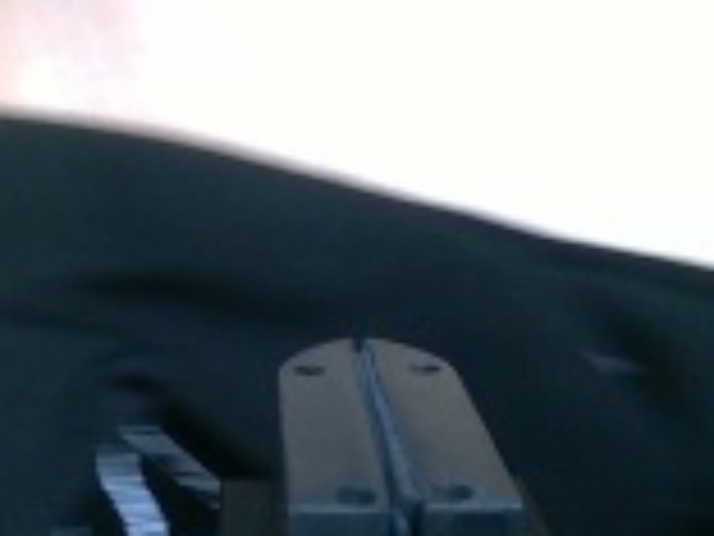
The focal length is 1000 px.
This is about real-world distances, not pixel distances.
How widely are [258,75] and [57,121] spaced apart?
37 mm

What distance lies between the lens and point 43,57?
0.593 ft

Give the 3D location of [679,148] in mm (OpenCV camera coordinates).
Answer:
(53, -19, 171)

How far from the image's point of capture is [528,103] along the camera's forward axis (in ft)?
0.58

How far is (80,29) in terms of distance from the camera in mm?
185

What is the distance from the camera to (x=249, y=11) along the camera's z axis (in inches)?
7.38

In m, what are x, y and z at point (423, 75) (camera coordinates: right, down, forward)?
(0.011, -0.033, 0.179)

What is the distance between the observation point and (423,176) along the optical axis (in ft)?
0.55

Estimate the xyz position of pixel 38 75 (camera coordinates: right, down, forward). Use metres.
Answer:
(-0.058, -0.035, 0.178)

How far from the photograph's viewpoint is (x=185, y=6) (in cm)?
18.8

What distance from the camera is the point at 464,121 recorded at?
17.3cm

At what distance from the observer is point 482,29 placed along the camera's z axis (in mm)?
185

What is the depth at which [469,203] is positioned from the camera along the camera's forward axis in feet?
0.54
